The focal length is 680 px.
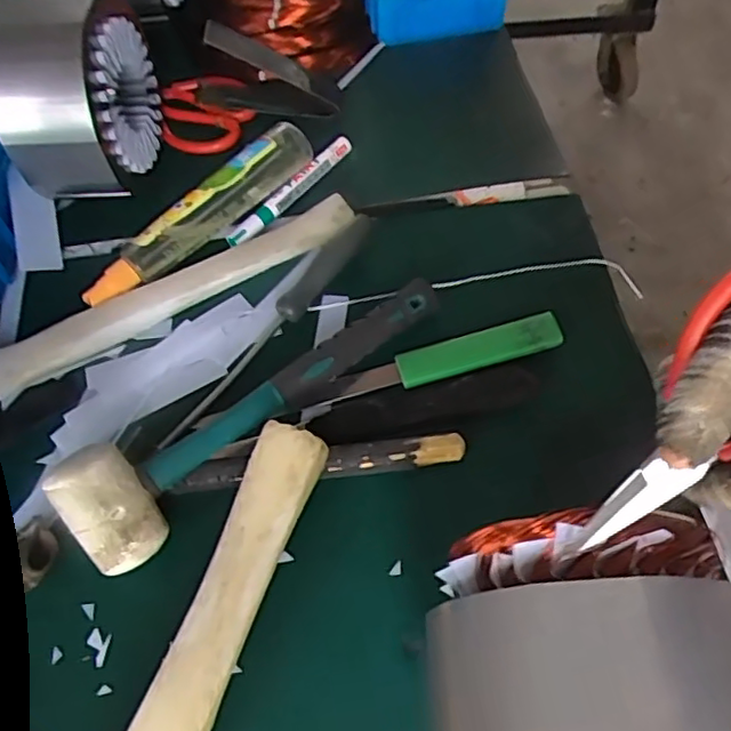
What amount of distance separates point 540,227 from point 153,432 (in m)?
0.338

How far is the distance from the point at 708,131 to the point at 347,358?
1375mm

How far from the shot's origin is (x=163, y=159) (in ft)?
1.915

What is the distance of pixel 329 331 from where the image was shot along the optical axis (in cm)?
51.2

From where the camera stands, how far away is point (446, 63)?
2.287 ft

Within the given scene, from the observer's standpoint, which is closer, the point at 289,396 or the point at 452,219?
the point at 289,396

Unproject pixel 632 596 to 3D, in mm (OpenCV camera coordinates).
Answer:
(103, 90, 262)

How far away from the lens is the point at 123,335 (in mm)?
508

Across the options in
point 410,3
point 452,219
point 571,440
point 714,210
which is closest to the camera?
point 571,440

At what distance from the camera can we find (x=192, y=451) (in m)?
0.432

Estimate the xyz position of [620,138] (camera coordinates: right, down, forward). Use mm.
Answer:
(580, -515, 1534)

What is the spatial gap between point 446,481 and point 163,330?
0.241 m

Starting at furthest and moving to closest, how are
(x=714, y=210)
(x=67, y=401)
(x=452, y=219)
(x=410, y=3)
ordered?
(x=714, y=210) → (x=410, y=3) → (x=452, y=219) → (x=67, y=401)

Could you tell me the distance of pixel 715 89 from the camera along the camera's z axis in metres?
1.555

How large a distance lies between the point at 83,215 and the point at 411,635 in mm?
429

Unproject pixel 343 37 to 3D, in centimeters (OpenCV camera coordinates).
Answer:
(-2.1, -31.0, 63.9)

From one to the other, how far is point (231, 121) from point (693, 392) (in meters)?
0.483

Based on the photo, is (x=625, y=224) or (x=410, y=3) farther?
(x=625, y=224)

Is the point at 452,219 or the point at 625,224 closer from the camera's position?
the point at 452,219

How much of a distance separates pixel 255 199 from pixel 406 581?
0.324m

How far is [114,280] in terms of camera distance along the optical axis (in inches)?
20.08

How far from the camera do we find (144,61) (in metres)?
0.570

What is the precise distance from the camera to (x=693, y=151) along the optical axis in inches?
58.00
